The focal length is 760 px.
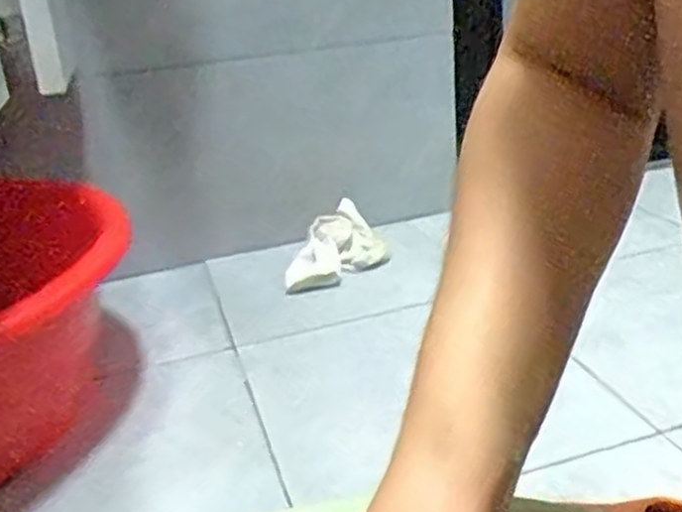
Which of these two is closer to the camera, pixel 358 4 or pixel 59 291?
pixel 59 291

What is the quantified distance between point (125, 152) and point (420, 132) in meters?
0.46

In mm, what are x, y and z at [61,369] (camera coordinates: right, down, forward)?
(-243, 99, 660)

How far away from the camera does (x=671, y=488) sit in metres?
0.58

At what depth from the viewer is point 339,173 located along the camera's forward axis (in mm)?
1122

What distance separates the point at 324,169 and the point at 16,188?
51.9 cm

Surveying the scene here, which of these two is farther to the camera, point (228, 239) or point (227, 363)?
point (228, 239)

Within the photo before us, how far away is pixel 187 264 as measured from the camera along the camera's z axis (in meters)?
0.98

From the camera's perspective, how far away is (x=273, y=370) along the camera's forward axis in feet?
2.52

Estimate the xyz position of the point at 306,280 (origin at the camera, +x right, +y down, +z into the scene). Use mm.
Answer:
(-41, 29, 900)

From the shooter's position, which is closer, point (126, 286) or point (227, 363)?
point (227, 363)

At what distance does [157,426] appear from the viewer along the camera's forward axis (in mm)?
679

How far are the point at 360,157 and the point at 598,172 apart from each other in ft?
2.66

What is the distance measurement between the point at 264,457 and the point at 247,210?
0.47 metres

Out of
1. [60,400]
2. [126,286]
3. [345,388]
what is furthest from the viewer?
[126,286]

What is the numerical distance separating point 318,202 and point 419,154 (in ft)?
0.61

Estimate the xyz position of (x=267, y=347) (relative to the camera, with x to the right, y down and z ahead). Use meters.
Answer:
(-0.078, 0.096, 0.798)

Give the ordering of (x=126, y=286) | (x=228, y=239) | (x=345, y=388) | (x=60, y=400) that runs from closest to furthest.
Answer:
(x=60, y=400)
(x=345, y=388)
(x=126, y=286)
(x=228, y=239)

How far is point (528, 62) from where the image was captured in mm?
339

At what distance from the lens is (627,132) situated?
0.34m

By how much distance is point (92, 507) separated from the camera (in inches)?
23.23

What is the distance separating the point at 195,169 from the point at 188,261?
124 millimetres

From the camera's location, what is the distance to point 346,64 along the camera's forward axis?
1.10 metres
